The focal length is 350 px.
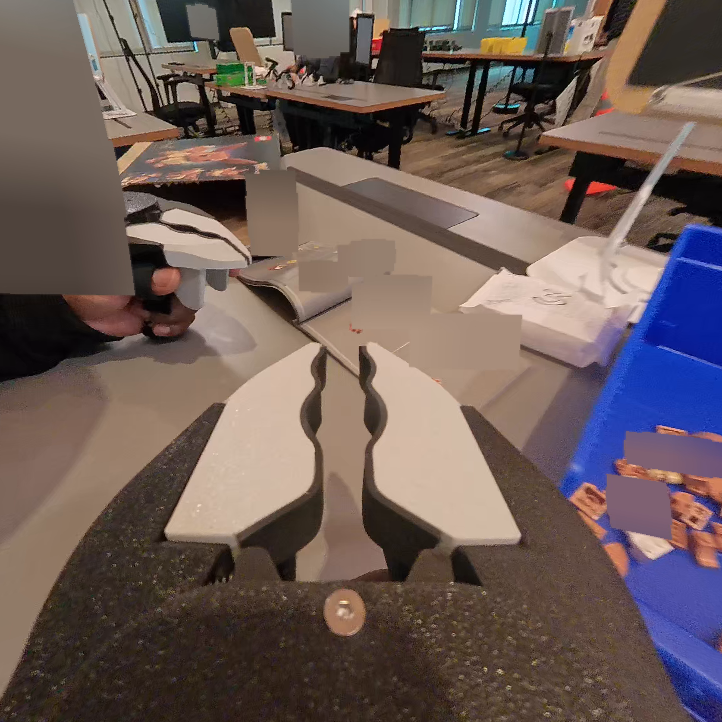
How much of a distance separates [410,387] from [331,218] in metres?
0.52

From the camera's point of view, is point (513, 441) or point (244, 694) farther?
point (513, 441)

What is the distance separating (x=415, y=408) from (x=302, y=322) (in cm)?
27.6

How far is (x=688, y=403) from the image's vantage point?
28.4 cm

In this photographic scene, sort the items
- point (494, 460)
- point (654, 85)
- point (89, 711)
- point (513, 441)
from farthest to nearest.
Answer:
1. point (654, 85)
2. point (513, 441)
3. point (494, 460)
4. point (89, 711)

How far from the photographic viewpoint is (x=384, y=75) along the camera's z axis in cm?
287.7

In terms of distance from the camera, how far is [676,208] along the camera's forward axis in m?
1.89

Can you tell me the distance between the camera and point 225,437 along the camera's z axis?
8.1 cm

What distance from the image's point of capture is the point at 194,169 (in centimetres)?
50.3

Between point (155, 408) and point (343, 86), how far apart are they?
10.931 ft

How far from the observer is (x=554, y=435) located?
265mm

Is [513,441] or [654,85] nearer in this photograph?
[513,441]

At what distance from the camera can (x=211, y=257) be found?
0.808ft

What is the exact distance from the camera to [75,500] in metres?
0.22

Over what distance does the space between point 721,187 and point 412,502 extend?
1840mm

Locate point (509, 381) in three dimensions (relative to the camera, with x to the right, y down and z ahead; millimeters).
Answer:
(125, 18, 303)

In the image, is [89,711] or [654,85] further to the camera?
[654,85]

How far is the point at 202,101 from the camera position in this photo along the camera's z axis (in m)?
3.93

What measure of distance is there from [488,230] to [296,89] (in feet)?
9.89

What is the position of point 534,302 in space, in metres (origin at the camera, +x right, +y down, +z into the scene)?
(0.162, -0.054, 0.339)

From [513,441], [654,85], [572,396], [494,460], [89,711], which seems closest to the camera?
[89,711]

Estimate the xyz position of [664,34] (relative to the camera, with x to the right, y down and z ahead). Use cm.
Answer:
(29.5, -31.8, 36.7)

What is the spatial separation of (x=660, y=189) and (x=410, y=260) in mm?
1500
